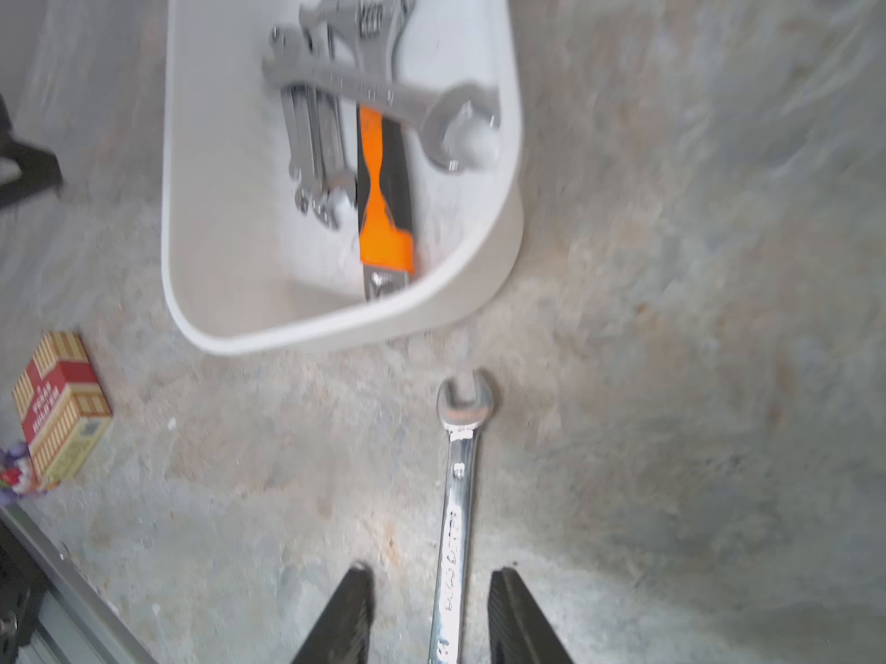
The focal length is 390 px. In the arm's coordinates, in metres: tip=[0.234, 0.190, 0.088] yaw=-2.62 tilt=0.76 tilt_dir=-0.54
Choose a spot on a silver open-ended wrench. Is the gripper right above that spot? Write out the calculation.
Silver open-ended wrench: pixel (463, 419)
Going straight down, the gripper lands at: (511, 517)
Error right in the image ≈ -0.020 m
Error up in the image ≈ 0.038 m
Image right, in the arm's axes = (cos(yaw), sin(yaw)) = (cos(-2.62), sin(-2.62)) = (-0.867, -0.498)
Image up, in the arm's axes = (-sin(yaw), cos(yaw)) = (0.498, -0.867)
Move = error right · image right + error up · image up = -0.020 · (-0.867, -0.498) + 0.038 · (0.498, -0.867) = (0.036, -0.023) m
Target = tip + move = (0.234, 0.190) + (0.036, -0.023) = (0.270, 0.167) m
Length of the move = √(0.036² + (-0.023)²) = 0.043 m
Lined up (within 0.02 m)? 0.043 ≥ 0.02, so no
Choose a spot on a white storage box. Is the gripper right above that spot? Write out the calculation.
White storage box: pixel (302, 264)
Going straight down, the gripper lands at: (511, 517)
Error right in the image ≈ -0.121 m
Error up in the image ≈ 0.125 m
Image right, in the arm's axes = (cos(yaw), sin(yaw)) = (cos(-2.62), sin(-2.62)) = (-0.867, -0.498)
Image up, in the arm's axes = (-sin(yaw), cos(yaw)) = (0.498, -0.867)
Move = error right · image right + error up · image up = -0.121 · (-0.867, -0.498) + 0.125 · (0.498, -0.867) = (0.167, -0.048) m
Target = tip + move = (0.234, 0.190) + (0.167, -0.048) = (0.401, 0.142) m
Length of the move = √(0.167² + (-0.048)²) = 0.174 m
Lined up (within 0.02 m)? 0.174 ≥ 0.02, so no
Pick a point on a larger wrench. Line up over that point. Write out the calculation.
Larger wrench: pixel (428, 111)
Going straight down, the gripper lands at: (511, 517)
Error right in the image ≈ -0.026 m
Error up in the image ≈ 0.168 m
Image right, in the arm's axes = (cos(yaw), sin(yaw)) = (cos(-2.62), sin(-2.62)) = (-0.867, -0.498)
Image up, in the arm's axes = (-sin(yaw), cos(yaw)) = (0.498, -0.867)
Move = error right · image right + error up · image up = -0.026 · (-0.867, -0.498) + 0.168 · (0.498, -0.867) = (0.106, -0.133) m
Target = tip + move = (0.234, 0.190) + (0.106, -0.133) = (0.340, 0.057) m
Length of the move = √(0.106² + (-0.133)²) = 0.170 m
Lined up already (within 0.02 m)? 0.170 ≥ 0.02, so no
